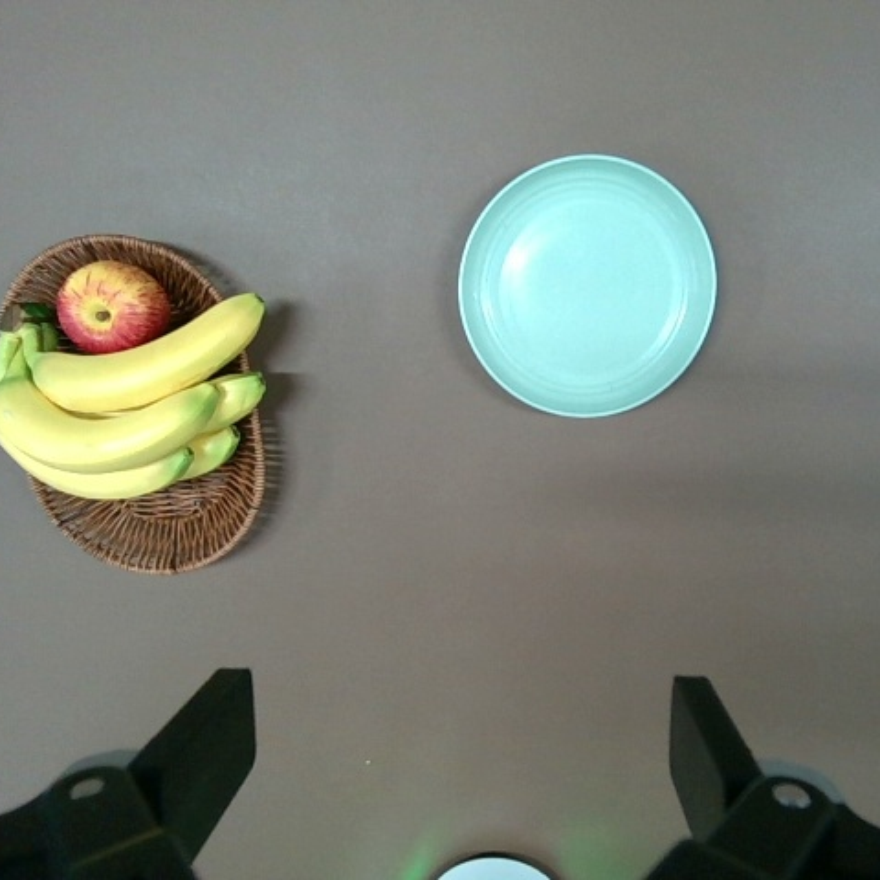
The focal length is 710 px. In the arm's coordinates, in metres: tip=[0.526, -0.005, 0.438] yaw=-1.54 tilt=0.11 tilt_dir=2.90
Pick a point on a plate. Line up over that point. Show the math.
Plate: pixel (585, 279)
Where the gripper would land: (511, 422)
Offset right in the picture ~ 0.061 m
Offset up in the picture ~ 0.115 m
Picture right, in the arm's axes = (cos(yaw), sin(yaw)) = (cos(-1.54), sin(-1.54)) = (0.031, -1.000)
Picture up, in the arm's axes = (-sin(yaw), cos(yaw)) = (1.000, 0.031)
Move = offset right * picture right + offset up * picture up = 0.061 * (0.031, -1.000) + 0.115 * (1.000, 0.031) = (0.117, -0.057) m
New position = tip + move = (0.526, -0.005) + (0.117, -0.057) = (0.643, -0.062) m
Distance to move = sqrt(0.117**2 + (-0.057)**2) = 0.130 m
Lined up already (within 0.02 m)? 0.130 >= 0.02, so no
